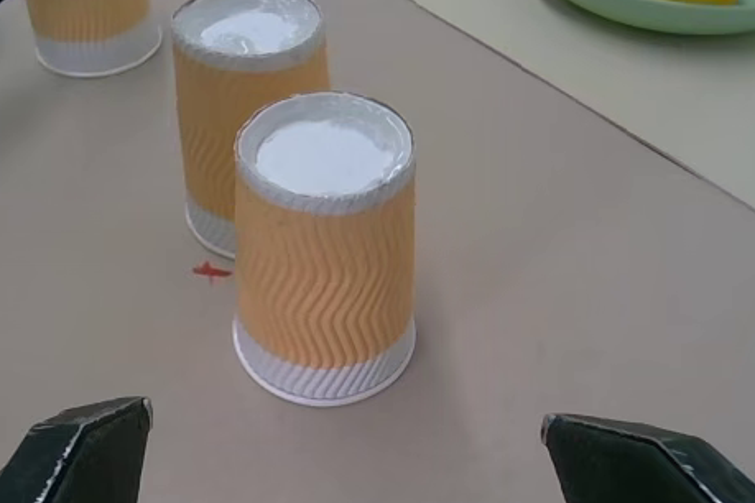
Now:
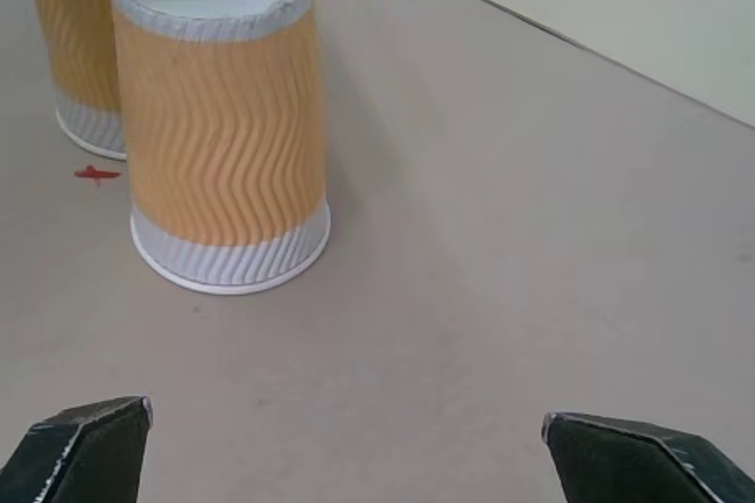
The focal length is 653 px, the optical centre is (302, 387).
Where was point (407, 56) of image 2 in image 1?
[517, 170]
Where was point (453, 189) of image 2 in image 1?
[542, 317]
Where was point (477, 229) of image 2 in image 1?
[561, 362]
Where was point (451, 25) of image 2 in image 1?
[567, 139]
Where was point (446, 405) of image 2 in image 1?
out of view
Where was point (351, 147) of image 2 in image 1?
[448, 263]
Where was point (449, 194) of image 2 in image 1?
[538, 322]
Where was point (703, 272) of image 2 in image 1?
out of view
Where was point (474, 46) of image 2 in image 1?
[587, 163]
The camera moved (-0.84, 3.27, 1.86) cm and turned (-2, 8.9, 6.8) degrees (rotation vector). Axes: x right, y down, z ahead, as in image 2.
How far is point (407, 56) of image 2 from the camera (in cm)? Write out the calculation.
Same point in image 1: (517, 170)
Lens distortion: small
Corrected for the turn = (517, 170) rotated by (2, -8.9, -6.8) degrees = (384, 135)
Disparity in y = 135 - 56 = 79 px
Pixels from centre = 135 - 387 = -252 px
Depth = (focal length × move down - pixels from centre × move ahead) / disparity = (653 × 3.27 - (-252) × 1.86) / 79 = (2135.31 - (-468.72)) / 79 = 2604.03 / 79 = 33.0 cm
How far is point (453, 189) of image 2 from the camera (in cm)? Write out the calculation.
Same point in image 1: (542, 317)
Lens distortion: small
Corrected for the turn = (542, 317) rotated by (2, -8.9, -6.8) degrees = (423, 276)
Disparity in y = 276 - 189 = 87 px
Pixels from centre = 276 - 387 = -111 px
Depth = (focal length × move down - pixels from centre × move ahead) / disparity = (653 × 3.27 - (-111) × 1.86) / 87 = (2135.31 - (-206.46)) / 87 = 2341.77 / 87 = 26.9 cm
